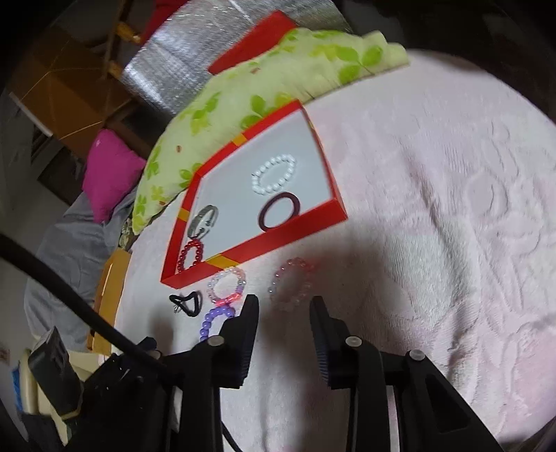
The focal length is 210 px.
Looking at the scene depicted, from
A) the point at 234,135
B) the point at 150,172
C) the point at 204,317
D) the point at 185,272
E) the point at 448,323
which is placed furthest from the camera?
the point at 150,172

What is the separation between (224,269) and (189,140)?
35.7 cm

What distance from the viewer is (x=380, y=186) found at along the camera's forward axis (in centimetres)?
17.9

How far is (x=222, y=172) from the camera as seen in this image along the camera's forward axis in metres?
0.38

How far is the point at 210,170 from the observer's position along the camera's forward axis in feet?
1.38

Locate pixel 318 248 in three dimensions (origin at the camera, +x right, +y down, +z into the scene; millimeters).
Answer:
(32, 3, 184)

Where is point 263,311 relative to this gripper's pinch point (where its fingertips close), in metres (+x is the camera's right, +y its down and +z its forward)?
(-0.017, 0.023, 0.056)

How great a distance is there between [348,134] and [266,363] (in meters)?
0.27

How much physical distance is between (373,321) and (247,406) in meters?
0.13

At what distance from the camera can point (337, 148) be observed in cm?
23.4

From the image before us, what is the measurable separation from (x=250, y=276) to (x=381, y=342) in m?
0.14

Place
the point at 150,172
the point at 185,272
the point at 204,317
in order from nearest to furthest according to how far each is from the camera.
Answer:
1. the point at 204,317
2. the point at 185,272
3. the point at 150,172

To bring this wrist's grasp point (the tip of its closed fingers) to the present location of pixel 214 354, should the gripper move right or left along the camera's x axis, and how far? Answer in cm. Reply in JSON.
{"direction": "left", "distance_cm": 2.7}

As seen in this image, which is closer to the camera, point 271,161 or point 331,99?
point 271,161

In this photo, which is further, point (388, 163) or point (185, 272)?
point (185, 272)

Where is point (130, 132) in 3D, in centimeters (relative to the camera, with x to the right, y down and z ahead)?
(-73.3, -54.5, 73.6)

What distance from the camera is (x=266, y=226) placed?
9.01 inches

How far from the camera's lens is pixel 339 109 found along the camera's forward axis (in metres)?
0.28

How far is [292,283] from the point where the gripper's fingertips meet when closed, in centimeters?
5.4

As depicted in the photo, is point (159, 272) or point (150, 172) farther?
point (150, 172)

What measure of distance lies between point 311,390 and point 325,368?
7.9 cm

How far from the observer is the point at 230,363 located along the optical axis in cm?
7.3

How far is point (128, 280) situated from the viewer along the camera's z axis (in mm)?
506

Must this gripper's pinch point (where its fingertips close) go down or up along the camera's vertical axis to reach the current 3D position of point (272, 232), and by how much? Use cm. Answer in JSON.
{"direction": "up", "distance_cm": 4.7}

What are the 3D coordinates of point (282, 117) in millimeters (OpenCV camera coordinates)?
(1, -228, 335)

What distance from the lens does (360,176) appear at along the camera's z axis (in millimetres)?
197

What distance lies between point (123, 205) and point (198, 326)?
80.1 cm
